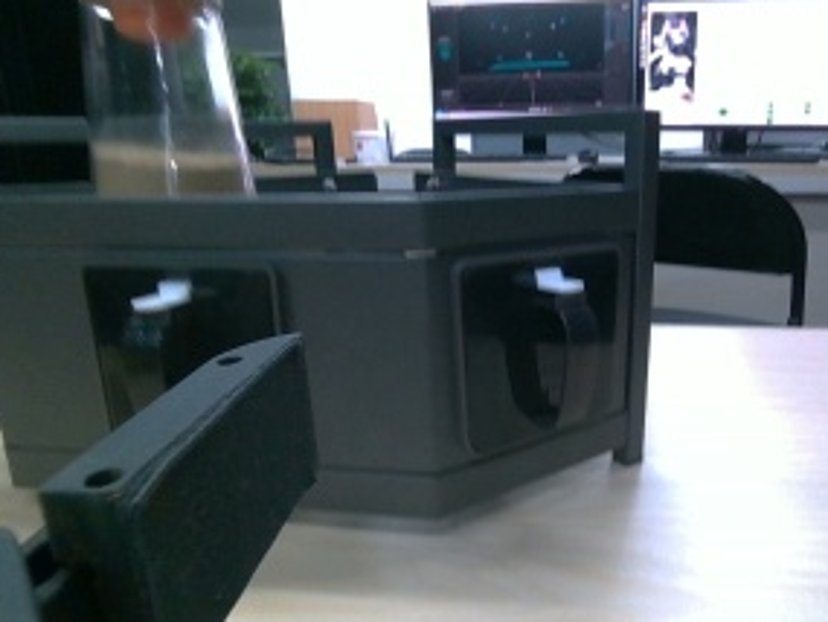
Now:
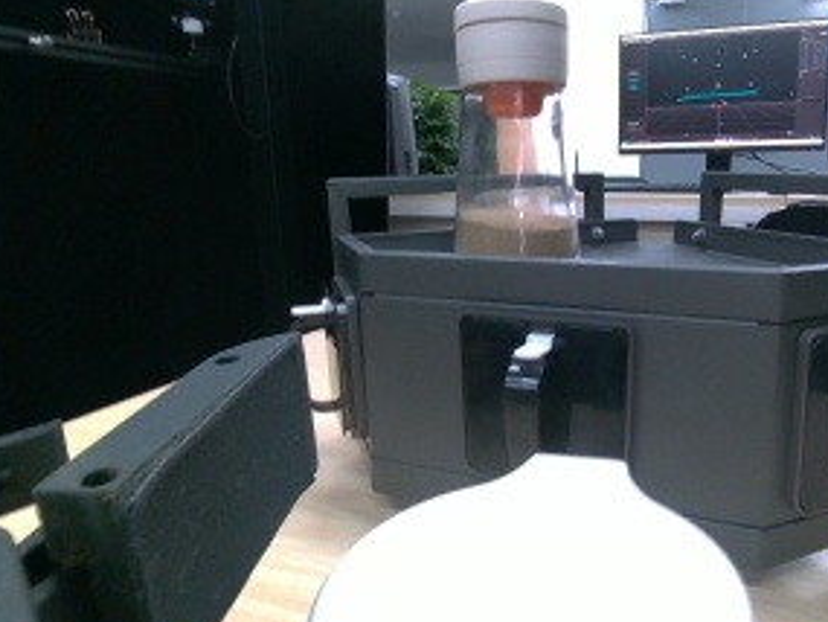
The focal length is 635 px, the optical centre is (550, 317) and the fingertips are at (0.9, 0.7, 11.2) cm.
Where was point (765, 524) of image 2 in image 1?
[437, 470]
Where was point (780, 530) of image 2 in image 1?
[455, 475]
